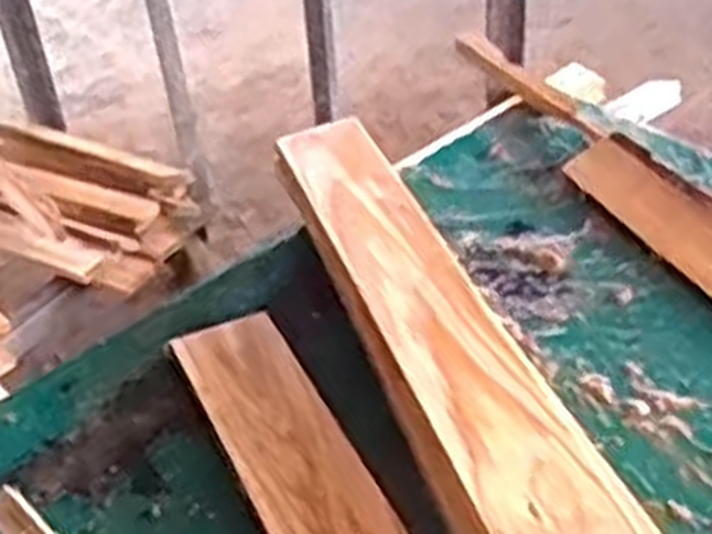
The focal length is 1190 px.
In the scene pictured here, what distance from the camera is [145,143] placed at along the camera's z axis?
2.607 meters

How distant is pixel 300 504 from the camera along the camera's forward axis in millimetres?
705

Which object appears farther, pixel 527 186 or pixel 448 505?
pixel 527 186

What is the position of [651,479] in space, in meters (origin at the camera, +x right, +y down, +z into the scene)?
(0.182, 0.131, 0.728)

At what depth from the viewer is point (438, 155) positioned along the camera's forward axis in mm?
1037

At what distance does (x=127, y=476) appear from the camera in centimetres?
75.4

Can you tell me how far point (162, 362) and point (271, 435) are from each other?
0.398 ft

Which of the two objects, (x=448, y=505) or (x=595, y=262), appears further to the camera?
(x=595, y=262)

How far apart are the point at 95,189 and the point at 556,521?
1.547 metres

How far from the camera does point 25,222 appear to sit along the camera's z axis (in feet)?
6.627

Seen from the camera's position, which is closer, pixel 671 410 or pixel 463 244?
pixel 671 410

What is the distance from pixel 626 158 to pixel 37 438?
514mm

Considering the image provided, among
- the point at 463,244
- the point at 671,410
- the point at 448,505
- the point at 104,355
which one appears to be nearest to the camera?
the point at 448,505

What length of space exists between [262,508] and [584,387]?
0.788 feet

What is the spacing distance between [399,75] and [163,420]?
215.0 centimetres

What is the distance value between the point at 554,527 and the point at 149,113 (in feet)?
7.230

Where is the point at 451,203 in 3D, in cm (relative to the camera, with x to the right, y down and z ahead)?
(8.0, -5.3, 99.6)

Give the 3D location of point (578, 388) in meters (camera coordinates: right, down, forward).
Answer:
(0.151, 0.082, 0.801)

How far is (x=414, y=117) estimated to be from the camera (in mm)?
2790

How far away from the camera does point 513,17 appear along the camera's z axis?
2.025 metres

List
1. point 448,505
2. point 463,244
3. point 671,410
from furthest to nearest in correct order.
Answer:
point 463,244
point 671,410
point 448,505

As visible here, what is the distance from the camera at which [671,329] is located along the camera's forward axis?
2.770 feet

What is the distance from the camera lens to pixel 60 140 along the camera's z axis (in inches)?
84.97
